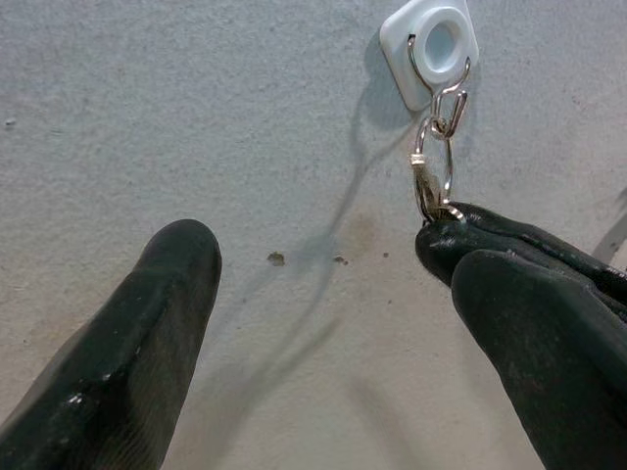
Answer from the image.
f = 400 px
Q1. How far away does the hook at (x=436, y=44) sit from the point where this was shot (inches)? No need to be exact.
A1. Close to 7 in.

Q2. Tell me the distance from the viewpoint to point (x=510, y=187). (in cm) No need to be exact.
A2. I'd say 23 cm.

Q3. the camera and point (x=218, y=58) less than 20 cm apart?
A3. Yes.

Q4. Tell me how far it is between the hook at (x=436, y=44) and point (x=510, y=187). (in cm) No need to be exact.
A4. That's roughly 11 cm.

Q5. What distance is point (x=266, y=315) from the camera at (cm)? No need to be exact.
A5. Looks like 20 cm.

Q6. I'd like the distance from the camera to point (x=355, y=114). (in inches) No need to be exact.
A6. Maybe 7 in.

